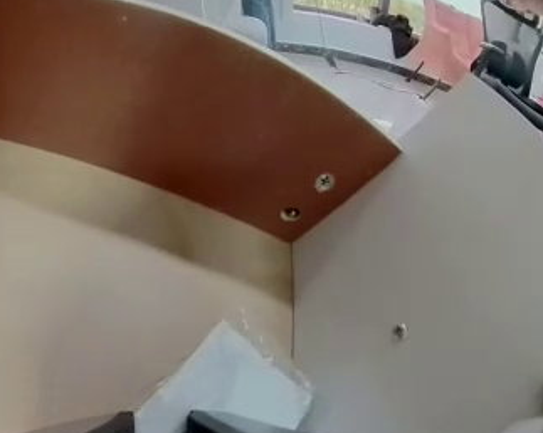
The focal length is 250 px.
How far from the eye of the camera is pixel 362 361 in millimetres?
112

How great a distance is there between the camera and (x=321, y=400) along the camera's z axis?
0.386 ft

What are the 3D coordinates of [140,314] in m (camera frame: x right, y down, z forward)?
(-0.063, 0.048, 0.108)

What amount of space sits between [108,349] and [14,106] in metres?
0.157

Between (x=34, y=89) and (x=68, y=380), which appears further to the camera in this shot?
(x=34, y=89)

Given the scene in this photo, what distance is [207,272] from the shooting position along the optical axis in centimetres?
14.5

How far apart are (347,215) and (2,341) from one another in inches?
7.79

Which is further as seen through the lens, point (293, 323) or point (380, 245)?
point (293, 323)

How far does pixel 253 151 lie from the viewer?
148 millimetres

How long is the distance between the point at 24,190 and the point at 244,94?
0.134 metres

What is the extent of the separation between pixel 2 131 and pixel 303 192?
7.87 inches

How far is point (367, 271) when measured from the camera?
0.445 ft

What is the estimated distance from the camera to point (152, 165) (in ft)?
0.483

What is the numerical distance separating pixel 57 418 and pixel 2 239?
10.0 centimetres

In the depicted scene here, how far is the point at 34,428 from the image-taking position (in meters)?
0.048

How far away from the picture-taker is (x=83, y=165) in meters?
0.137

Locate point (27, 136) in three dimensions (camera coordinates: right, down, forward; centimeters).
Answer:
(-14.5, -6.5, 11.8)

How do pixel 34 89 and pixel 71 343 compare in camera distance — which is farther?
pixel 34 89

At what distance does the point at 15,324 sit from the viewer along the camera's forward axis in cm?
6.7

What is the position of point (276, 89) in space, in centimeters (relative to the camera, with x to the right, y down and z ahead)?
(0.5, -6.0, 12.7)

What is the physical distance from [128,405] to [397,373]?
12.0cm
